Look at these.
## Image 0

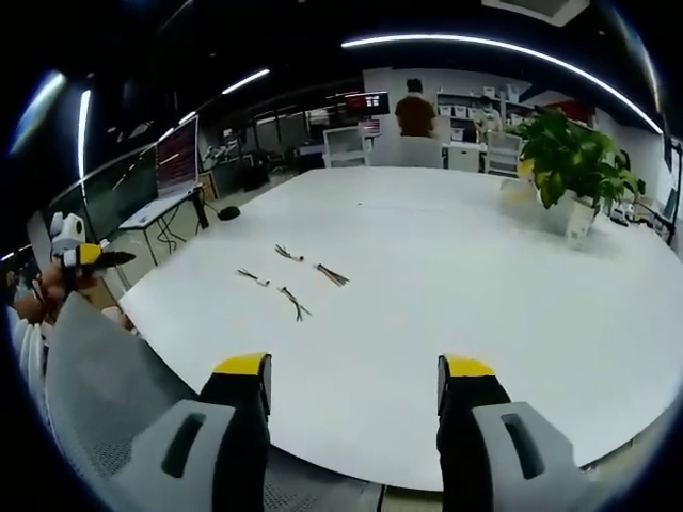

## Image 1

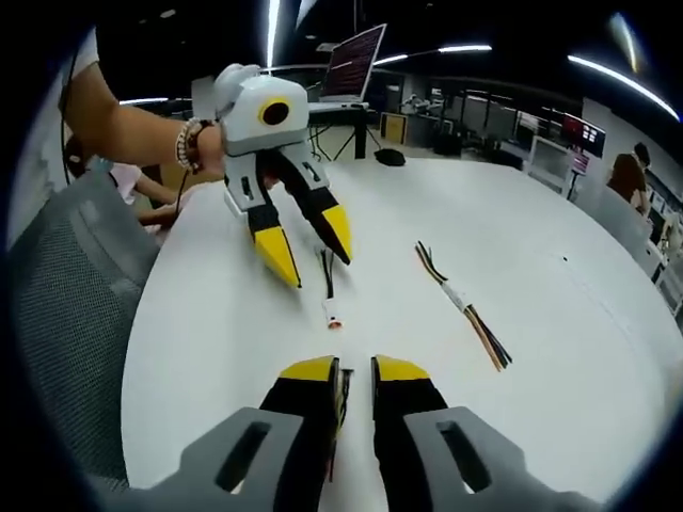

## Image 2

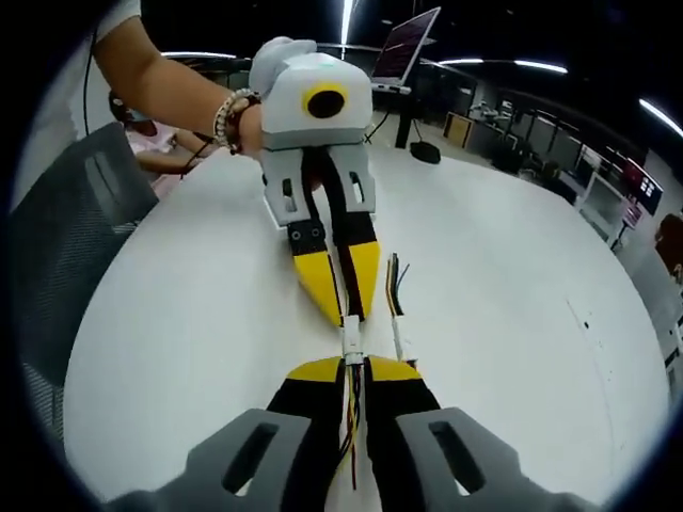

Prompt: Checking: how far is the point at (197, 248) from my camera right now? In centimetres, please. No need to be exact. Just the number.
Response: 19

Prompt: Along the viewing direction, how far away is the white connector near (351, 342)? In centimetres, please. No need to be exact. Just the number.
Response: 13

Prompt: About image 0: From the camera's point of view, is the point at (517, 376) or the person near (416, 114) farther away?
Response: person near (416, 114)

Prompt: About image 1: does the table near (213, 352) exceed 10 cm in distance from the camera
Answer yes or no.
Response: yes

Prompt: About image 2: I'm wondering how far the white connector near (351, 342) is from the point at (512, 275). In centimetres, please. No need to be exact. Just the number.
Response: 20

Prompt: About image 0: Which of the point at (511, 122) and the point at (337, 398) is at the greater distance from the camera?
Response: point at (511, 122)

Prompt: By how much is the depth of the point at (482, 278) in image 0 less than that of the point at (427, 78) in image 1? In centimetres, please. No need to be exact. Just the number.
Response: 350

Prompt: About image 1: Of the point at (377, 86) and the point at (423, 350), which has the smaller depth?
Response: point at (423, 350)

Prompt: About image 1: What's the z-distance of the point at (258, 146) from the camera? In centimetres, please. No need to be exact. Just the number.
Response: 17

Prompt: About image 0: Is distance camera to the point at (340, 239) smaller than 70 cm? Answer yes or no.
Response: yes

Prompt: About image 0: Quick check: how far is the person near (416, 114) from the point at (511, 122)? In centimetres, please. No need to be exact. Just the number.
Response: 362

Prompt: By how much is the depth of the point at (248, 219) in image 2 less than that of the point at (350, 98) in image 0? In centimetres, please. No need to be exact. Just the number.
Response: 251

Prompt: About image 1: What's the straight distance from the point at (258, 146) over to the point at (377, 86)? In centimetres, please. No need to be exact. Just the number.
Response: 573

